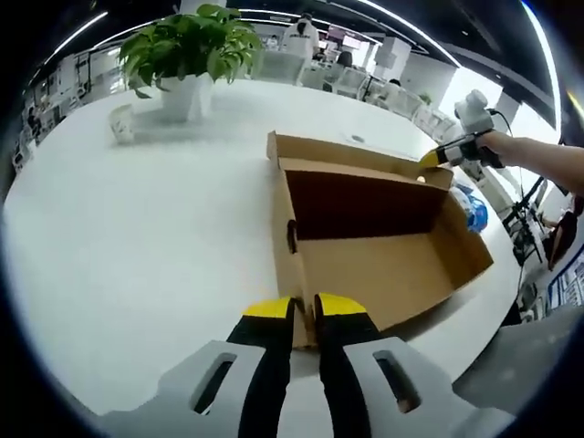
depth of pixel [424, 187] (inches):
9
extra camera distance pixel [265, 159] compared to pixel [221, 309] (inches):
7
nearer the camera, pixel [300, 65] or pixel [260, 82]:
pixel [260, 82]
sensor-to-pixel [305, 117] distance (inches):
21
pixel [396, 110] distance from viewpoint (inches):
97
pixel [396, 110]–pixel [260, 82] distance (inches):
102
